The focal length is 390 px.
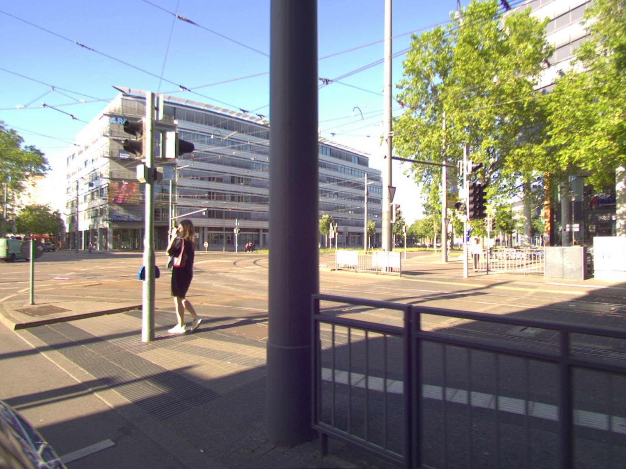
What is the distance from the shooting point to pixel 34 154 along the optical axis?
211 ft

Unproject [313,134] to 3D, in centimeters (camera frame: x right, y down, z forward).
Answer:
(1, -69, 275)

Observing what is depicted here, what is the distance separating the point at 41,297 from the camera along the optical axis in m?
10.8

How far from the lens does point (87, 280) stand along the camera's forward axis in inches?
627

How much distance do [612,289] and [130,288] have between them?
1424 cm

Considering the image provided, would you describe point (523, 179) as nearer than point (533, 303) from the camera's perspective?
No

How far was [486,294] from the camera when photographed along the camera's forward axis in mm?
10425

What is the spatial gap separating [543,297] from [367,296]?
4.57 m

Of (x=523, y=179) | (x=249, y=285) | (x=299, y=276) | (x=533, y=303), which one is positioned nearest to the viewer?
(x=533, y=303)

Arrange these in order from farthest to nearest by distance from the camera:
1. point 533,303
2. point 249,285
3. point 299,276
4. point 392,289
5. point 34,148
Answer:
point 34,148 > point 299,276 > point 249,285 > point 392,289 > point 533,303

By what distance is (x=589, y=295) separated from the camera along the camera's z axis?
391 inches

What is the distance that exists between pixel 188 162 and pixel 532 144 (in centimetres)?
5477

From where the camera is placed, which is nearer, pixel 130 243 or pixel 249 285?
pixel 249 285

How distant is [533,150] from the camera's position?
2750 centimetres

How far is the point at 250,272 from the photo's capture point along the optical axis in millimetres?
20516

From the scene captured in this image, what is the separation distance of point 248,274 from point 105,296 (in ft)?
28.1

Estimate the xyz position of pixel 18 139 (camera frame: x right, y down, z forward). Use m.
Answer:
(-48.86, -15.38, 67.23)

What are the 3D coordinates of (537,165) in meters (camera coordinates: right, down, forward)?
(15.26, -4.52, 25.79)

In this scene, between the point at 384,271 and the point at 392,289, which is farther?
the point at 384,271

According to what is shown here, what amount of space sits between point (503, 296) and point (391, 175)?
29.2ft

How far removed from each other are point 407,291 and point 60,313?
27.8 feet

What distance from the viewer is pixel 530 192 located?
105ft

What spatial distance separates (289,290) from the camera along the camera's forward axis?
39.2 ft
